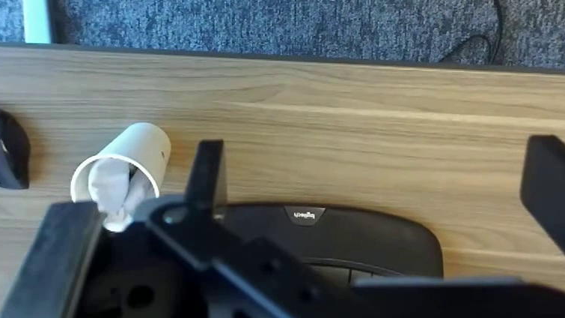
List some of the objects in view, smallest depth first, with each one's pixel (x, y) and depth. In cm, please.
white cloth: [117, 196], 56.0 cm
white cup: [145, 146], 57.3 cm

